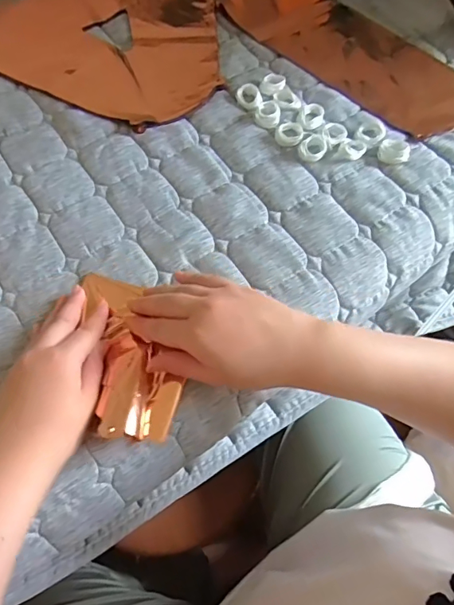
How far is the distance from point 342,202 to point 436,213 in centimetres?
9.5

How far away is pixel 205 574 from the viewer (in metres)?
0.76

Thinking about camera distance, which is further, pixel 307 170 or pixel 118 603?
pixel 118 603

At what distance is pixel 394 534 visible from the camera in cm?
32.6

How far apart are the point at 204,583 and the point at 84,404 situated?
1.819 feet

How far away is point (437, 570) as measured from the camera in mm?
267

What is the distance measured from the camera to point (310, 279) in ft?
1.44

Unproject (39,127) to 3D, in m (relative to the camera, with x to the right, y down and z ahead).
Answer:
(-0.213, -0.199, 0.525)

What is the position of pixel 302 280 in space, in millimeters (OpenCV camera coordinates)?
(71, -21, 439)

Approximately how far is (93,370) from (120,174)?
22.3 centimetres

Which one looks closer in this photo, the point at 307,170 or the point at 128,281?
the point at 128,281

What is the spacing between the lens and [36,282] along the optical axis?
17.35 inches

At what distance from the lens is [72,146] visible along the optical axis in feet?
1.68

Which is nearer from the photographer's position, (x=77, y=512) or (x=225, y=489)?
(x=77, y=512)

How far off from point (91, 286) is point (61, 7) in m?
0.42

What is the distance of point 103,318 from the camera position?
0.41 m

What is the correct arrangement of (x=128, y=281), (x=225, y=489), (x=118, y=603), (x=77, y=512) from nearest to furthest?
(x=77, y=512) → (x=128, y=281) → (x=118, y=603) → (x=225, y=489)

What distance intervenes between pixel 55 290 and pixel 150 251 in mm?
98

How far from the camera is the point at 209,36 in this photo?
0.57 metres

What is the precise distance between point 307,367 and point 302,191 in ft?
0.68

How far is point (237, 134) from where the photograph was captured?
511 mm

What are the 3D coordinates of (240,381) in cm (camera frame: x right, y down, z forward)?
(1.1, 6.1, 35.5)

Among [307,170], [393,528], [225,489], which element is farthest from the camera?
[225,489]
